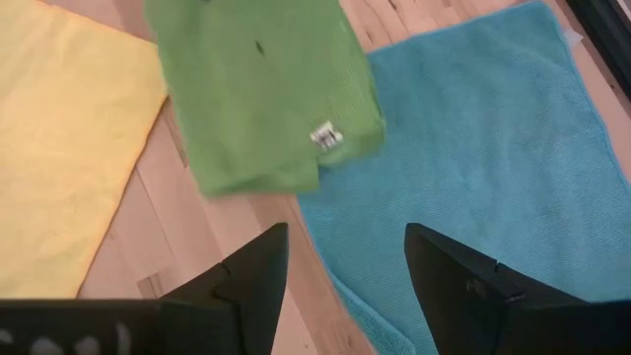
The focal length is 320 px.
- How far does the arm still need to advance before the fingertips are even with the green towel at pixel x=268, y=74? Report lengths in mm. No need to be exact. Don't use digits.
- one hundred sixty-seven millimetres
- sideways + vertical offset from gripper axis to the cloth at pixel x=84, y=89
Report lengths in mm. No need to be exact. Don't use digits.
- left by two hundred forty-eight millimetres, up by twenty-nine millimetres
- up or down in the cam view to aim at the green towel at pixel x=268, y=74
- up
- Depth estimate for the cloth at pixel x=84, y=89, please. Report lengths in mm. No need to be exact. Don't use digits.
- three hundred twenty-four millimetres
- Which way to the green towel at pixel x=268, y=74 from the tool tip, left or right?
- left
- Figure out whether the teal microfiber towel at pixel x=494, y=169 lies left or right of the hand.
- right
